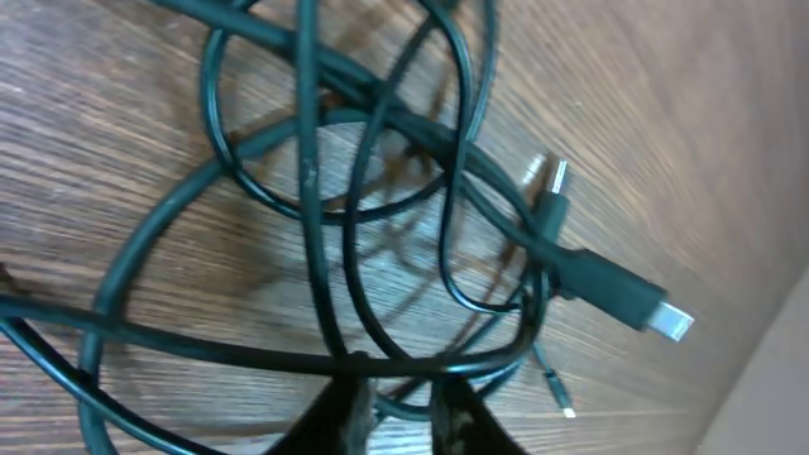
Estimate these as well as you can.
The distance separating the silver-tipped plug near (628, 301) from the fingertips is 0.057 meters.
